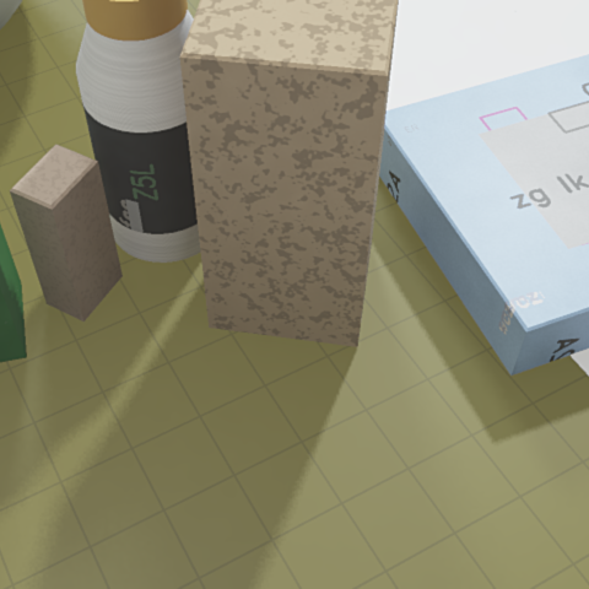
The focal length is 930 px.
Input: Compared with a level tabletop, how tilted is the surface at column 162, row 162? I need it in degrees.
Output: 90
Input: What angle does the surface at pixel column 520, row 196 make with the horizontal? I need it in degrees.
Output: 0
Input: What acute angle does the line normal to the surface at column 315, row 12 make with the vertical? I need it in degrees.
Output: 0
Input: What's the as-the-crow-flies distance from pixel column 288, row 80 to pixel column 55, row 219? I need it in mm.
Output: 88
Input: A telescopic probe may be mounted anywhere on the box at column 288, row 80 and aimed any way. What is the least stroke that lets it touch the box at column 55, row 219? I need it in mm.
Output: 34
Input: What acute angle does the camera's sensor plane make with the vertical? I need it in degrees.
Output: 52
